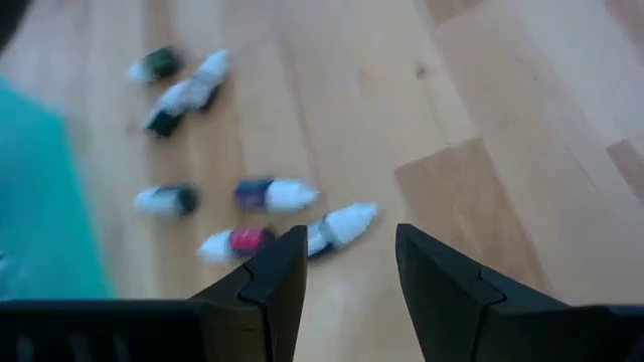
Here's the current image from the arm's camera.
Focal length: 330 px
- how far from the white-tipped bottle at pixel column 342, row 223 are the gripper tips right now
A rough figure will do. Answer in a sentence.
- From the end effector fingertips to the white-tipped bottle at pixel column 342, row 223 it is 2 in.
